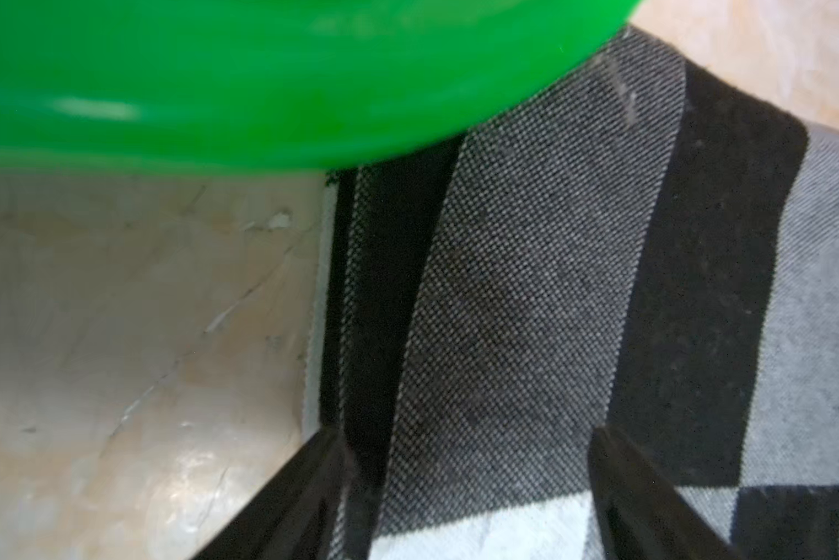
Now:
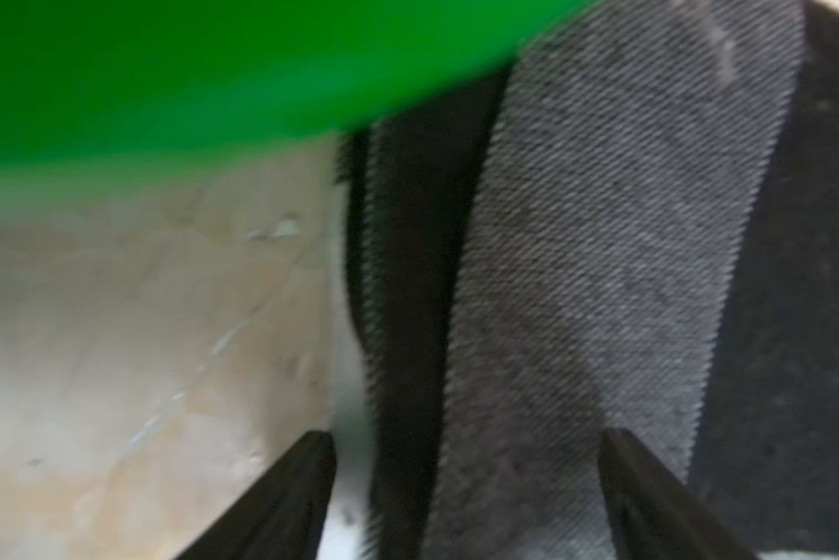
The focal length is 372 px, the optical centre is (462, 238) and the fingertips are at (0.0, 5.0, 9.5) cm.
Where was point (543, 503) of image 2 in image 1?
[494, 452]
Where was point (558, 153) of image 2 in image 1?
[508, 169]
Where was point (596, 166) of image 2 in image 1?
[537, 181]
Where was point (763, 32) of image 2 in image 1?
[657, 87]
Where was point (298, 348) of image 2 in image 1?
[286, 325]
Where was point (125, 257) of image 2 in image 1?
[130, 244]
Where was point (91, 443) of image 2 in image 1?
[87, 412]
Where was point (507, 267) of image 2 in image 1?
[466, 257]
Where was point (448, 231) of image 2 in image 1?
[420, 226]
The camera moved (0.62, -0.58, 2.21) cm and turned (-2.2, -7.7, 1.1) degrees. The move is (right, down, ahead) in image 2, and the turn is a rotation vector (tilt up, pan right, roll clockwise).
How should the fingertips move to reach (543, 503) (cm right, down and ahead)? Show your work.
Match in image 1: (494, 452)
Lens distortion: small
With the camera's turn undone = (494, 452) rotated by (2.2, 7.7, -1.1) degrees = (548, 437)
Parallax in y = 437 - 503 = -66 px
Pixels from centre = 437 - 238 = 199 px
Depth = (focal length * move down - pixels from centre * move ahead) / parallax = (372 * (-0.58) - 199 * 2.21) / (-66) = (-215.76 - 439.79) / (-66) = -655.55 / (-66) = 9.9 cm
Right of the camera ≈ 2.2 cm
Down from the camera ≈ 6.7 cm
Offset = (right, down, depth) - fingertips = (2.2, 6.7, 9.9) - (0.0, 5.0, 9.5) = (2.2, 1.7, 0.4) cm
If I closed now, would that point be between the fingertips? maybe
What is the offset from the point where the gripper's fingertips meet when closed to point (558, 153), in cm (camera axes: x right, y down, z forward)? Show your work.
Match in image 1: (508, 169)
Lens distortion: small
With the camera's turn undone = (508, 169) rotated by (2.2, 7.7, -1.1) degrees = (559, 151)
Parallax in y = 151 - 153 = -2 px, too small to triangulate
Depth by eye ≈ 9.3 cm
Right of the camera = (x - centre x) * depth / focal length = (558 - 462) * 9.3 / 372 = 2.4 cm
Down from the camera = (y - centre y) * depth / focal length = (153 - 238) * 9.3 / 372 = -2.1 cm
Offset = (right, down, depth) - fingertips = (2.4, -2.1, 9.3) - (0.0, 5.0, 9.5) = (2.4, -7.1, -0.2) cm
If I closed now, would that point be between the fingertips? no
